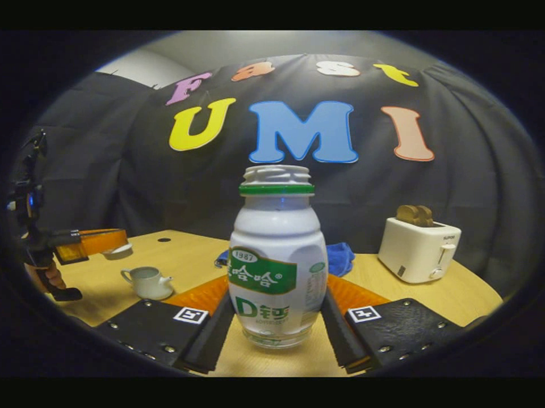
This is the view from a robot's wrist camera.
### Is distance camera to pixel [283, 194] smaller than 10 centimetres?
Yes.

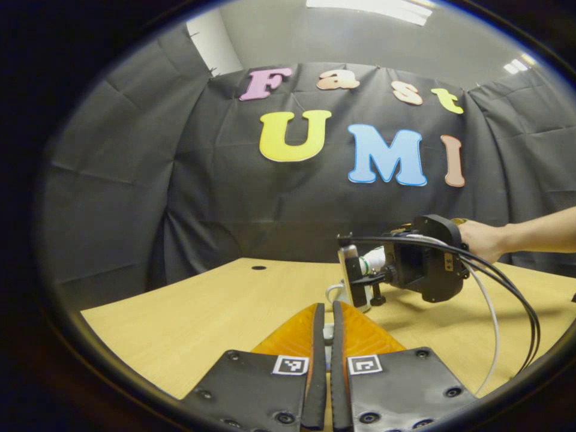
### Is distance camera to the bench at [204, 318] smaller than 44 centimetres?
Yes.

